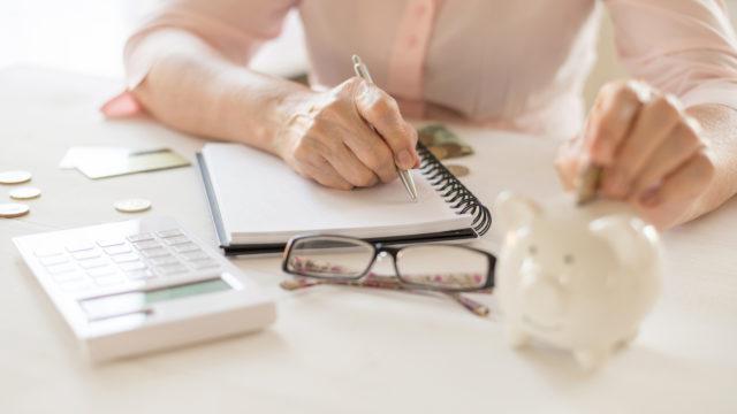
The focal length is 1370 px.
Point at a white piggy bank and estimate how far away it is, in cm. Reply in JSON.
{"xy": [576, 274], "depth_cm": 71.1}
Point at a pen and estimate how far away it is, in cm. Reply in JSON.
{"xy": [401, 171], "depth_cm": 96.3}
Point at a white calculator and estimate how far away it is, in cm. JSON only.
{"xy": [143, 286], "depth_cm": 79.8}
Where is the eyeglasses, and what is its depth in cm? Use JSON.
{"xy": [407, 263], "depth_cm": 87.1}
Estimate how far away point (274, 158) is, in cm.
104.6
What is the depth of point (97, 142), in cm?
111.3
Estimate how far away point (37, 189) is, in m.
0.99
